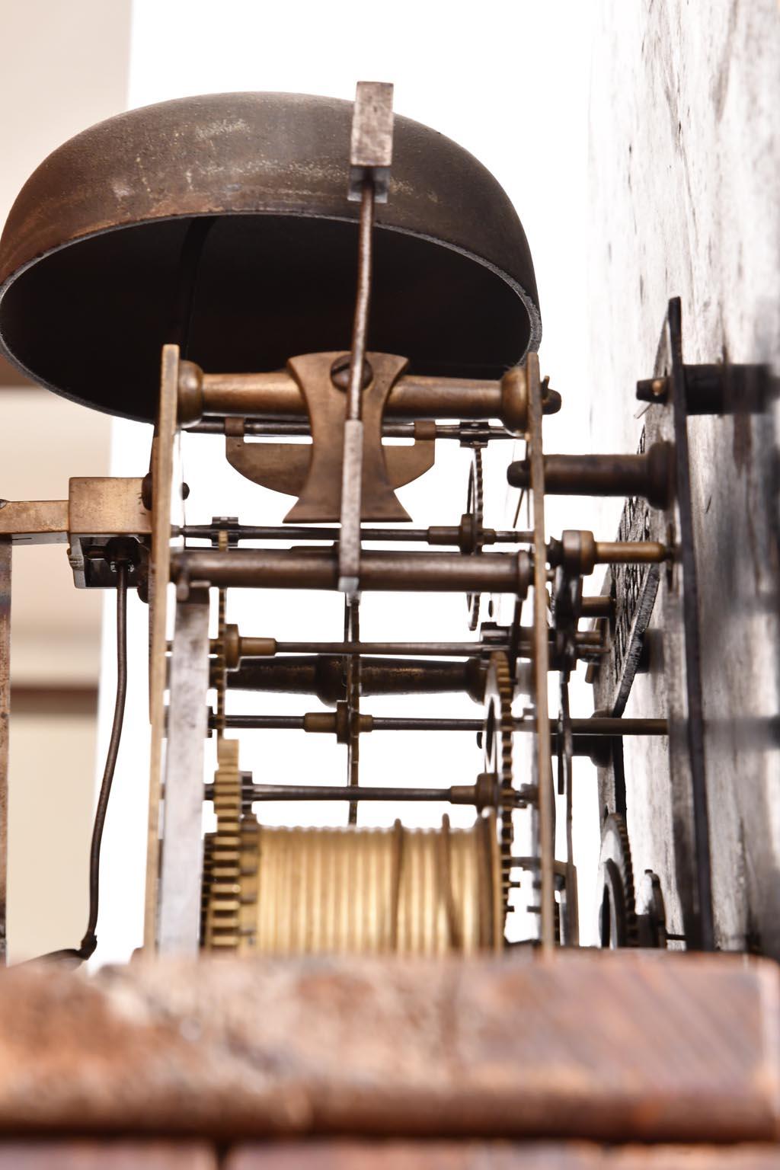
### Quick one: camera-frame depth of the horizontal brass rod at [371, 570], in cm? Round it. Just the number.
40

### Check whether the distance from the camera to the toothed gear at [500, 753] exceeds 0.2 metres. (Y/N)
Y

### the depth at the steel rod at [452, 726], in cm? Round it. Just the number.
48

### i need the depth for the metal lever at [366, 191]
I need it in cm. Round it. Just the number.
42

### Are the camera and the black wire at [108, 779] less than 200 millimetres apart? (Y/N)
N

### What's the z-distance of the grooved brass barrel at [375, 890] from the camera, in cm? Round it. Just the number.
39

